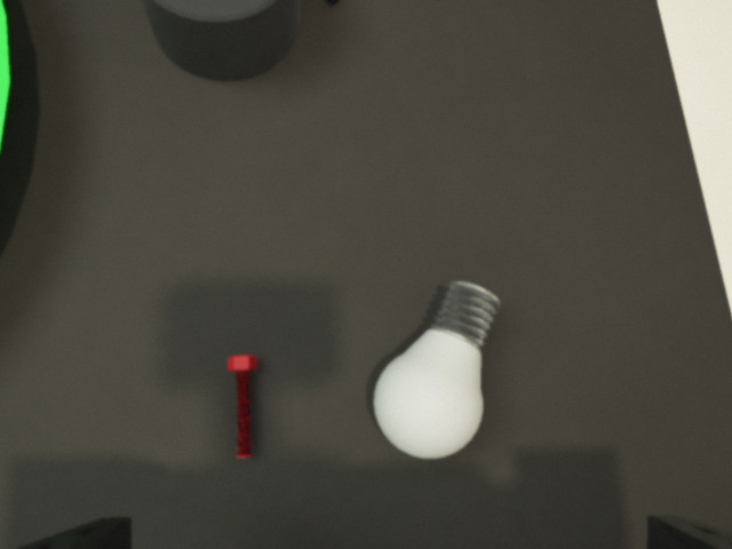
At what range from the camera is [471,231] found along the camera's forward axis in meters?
0.17

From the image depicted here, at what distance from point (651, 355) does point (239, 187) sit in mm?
122

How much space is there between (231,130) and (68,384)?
0.265ft

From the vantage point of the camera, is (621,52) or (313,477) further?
(621,52)

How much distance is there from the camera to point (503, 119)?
175 mm

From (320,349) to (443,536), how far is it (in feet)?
0.18

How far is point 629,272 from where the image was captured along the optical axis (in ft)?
0.55

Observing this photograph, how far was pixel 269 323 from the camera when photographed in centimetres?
15.2

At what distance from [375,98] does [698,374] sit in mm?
118

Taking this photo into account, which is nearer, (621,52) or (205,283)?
(205,283)

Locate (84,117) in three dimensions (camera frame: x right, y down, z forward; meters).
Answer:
(-0.079, -0.044, 0.158)

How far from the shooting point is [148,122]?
0.525 ft

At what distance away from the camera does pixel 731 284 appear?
0.17m

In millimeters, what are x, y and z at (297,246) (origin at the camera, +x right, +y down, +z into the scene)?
(-19, -8, 158)

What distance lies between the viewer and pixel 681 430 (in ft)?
0.53

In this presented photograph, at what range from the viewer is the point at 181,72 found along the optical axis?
165 mm
